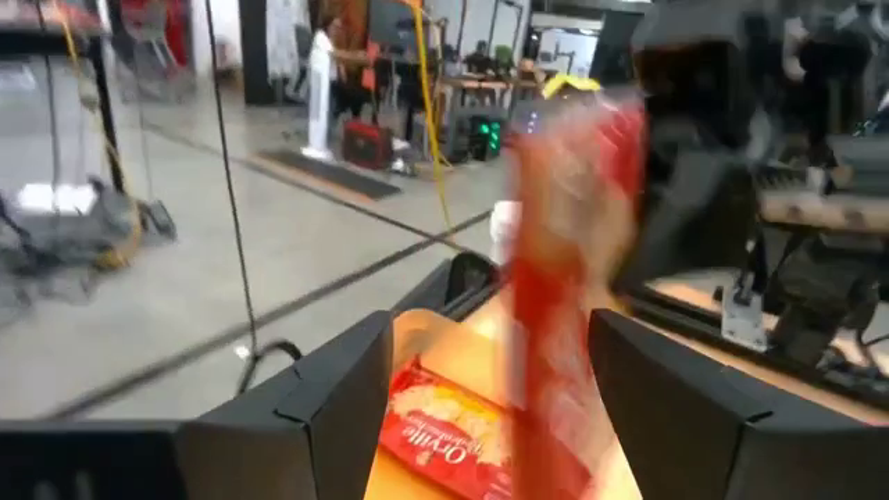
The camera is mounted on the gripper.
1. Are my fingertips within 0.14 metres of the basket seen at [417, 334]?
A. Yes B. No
B
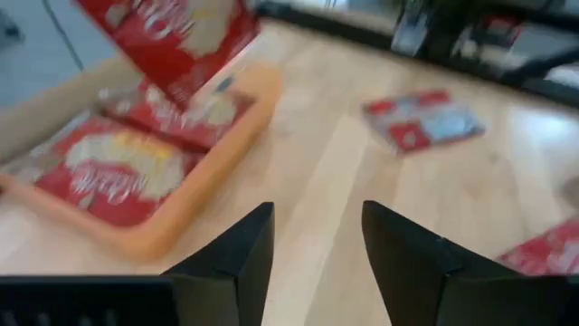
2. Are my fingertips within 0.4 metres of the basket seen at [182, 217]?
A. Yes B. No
A
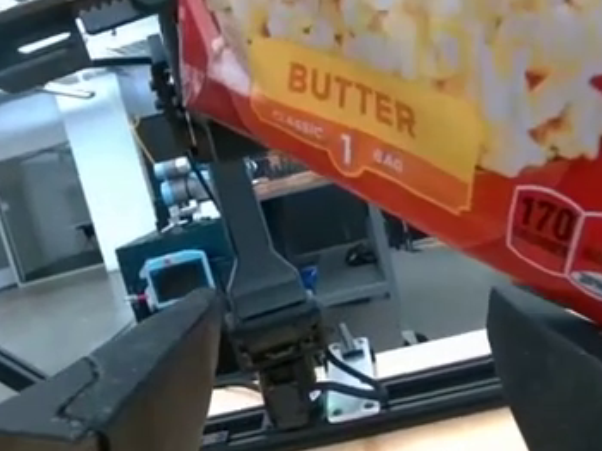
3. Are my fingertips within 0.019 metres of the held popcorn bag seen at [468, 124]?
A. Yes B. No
B
